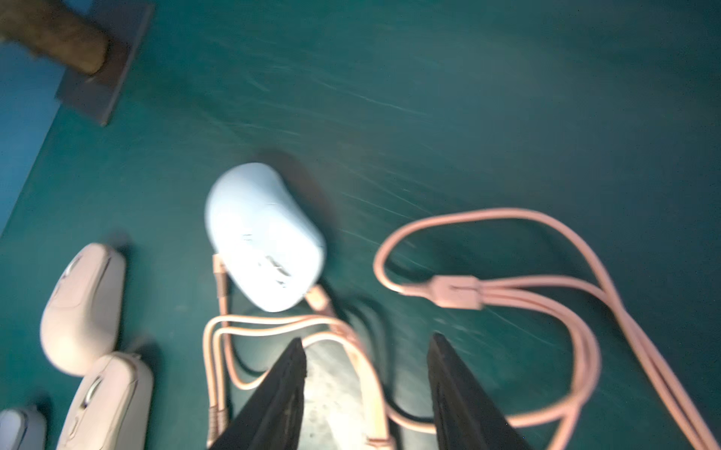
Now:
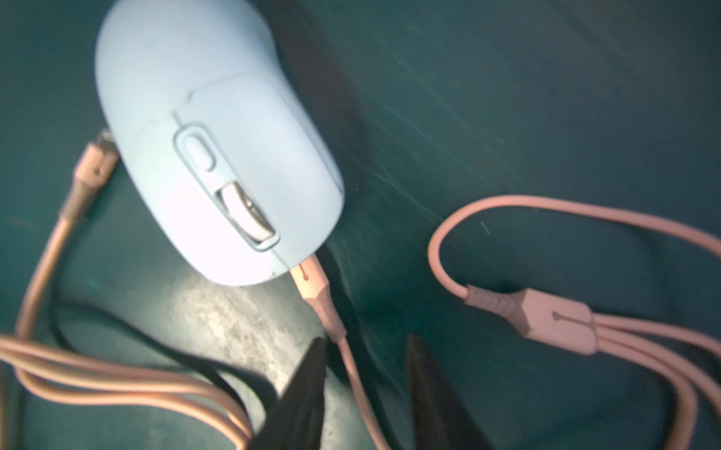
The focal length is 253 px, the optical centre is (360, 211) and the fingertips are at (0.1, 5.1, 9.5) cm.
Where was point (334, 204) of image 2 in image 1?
[317, 254]
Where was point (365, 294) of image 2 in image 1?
[350, 302]
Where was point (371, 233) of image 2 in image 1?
[348, 265]
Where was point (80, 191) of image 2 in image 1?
[220, 278]
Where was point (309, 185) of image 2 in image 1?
[303, 248]
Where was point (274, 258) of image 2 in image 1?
[293, 290]
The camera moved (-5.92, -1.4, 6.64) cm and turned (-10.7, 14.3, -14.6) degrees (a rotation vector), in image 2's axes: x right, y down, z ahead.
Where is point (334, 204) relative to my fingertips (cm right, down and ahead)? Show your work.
Match in image 1: (317, 254)
Lens distortion: small
Without the rotation = (317, 254) rotated by (10.7, -14.3, 14.6) degrees = (245, 187)
Parallax in x = 245 − 334 = -89 px
Pixels from centre = 245 − 360 = -115 px
Depth = (focal length × move right − pixels from centre × move ahead) ÷ parallax = (253 × (-5.92) − (-115) × 6.64) ÷ (-89) = (-1497.76 − (-763.6)) ÷ (-89) = -734.16 ÷ (-89) = 8.2 cm
Right of the camera = (x − centre x) × depth ÷ focal length = (334 − 360) × 8.2 ÷ 253 = -0.8 cm
Down from the camera = (y − centre y) × depth ÷ focal length = (204 − 211) × 8.2 ÷ 253 = -0.2 cm
From the fingertips = (right, down, depth) − fingertips = (-0.8, -0.2, 8.2) − (0.1, 5.1, 9.5) = (-0.9, -5.3, -1.3) cm
Between the fingers? no
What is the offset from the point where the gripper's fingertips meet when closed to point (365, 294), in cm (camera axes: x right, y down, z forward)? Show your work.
Match in image 1: (350, 302)
Lens distortion: small
Without the rotation = (350, 302) rotated by (10.7, -14.3, 14.6) degrees = (270, 241)
Parallax in x = 270 − 365 = -95 px
Pixels from centre = 270 − 360 = -90 px
Depth = (focal length × move right − pixels from centre × move ahead) ÷ parallax = (253 × (-5.92) − (-90) × 6.64) ÷ (-95) = (-1497.76 − (-597.6)) ÷ (-95) = -900.16 ÷ (-95) = 9.5 cm
Right of the camera ≈ 0.2 cm
Down from the camera ≈ 2.9 cm
From the fingertips = (right, down, depth) − fingertips = (0.2, 2.9, 9.5) − (0.1, 5.1, 9.5) = (0.1, -2.2, 0.0) cm
Between the fingers? no
